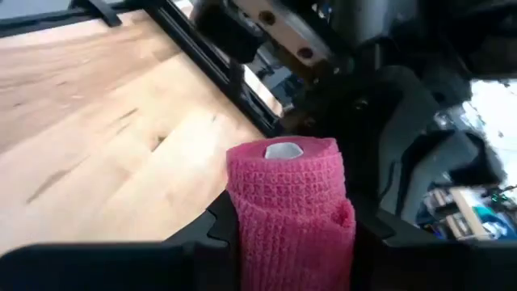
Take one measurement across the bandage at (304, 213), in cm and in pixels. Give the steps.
True span ≈ 3.2 cm
Endpoints: (237, 213), (354, 213)
Span in the image = 354 − 237 = 117 px
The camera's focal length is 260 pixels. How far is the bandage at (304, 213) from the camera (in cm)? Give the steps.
Distance from the camera = focal length × true span / span in the image = 260 × 3.2 / 117 = 7.1 cm
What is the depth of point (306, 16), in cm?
10.7
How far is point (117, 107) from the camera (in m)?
0.324
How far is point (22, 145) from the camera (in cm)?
22.9
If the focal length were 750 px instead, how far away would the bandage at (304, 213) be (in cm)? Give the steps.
Distance from the camera = focal length × true span / span in the image = 750 × 3.2 / 117 = 20.5 cm
